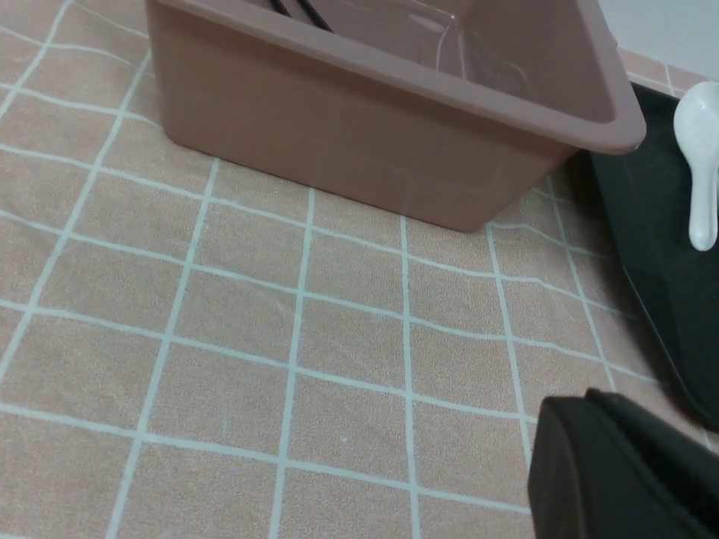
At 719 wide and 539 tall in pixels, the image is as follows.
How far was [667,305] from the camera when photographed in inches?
13.13

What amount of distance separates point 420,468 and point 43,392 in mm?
130

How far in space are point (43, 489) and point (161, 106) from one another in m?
0.168

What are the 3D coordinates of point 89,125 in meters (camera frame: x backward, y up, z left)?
(-0.301, 0.065, 0.122)

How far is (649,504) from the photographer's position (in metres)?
0.089

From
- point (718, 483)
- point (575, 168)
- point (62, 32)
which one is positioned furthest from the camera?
point (575, 168)

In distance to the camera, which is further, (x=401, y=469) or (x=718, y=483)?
(x=401, y=469)

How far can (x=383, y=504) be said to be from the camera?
22.7 centimetres

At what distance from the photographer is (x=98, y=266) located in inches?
9.89

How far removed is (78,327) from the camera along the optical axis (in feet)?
0.758

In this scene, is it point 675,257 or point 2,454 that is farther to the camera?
point 675,257

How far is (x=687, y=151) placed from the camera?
472 millimetres

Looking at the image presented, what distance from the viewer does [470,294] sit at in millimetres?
313

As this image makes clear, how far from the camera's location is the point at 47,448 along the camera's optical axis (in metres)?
0.200

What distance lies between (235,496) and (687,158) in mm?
395

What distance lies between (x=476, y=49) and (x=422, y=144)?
0.703 ft

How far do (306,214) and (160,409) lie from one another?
122 mm

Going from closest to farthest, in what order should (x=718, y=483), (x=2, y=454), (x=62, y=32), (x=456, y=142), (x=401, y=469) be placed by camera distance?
(x=718, y=483) → (x=2, y=454) → (x=401, y=469) → (x=456, y=142) → (x=62, y=32)

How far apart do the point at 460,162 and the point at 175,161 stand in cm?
12.7

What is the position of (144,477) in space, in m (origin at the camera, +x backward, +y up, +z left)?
(-0.205, -0.064, 0.066)

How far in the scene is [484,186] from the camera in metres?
0.304

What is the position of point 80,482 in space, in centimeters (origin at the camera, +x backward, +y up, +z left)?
(-19.7, -6.3, 8.3)

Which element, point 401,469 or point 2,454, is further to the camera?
point 401,469
